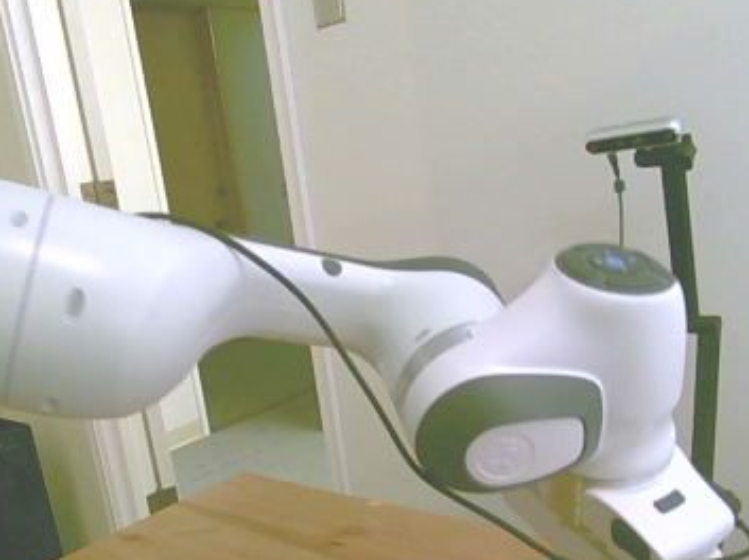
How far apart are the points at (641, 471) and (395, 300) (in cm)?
19.0
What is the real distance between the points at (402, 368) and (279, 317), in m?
0.084
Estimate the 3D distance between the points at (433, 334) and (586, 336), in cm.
9.2
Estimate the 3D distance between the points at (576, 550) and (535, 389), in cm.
20.4
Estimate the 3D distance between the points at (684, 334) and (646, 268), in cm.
4.5
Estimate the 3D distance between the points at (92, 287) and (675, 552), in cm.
36.3
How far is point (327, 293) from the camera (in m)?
0.529
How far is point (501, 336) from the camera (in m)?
0.472
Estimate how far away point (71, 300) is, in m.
0.369
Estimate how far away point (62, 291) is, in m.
0.368
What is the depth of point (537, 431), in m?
0.462
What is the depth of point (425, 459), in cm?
48.3
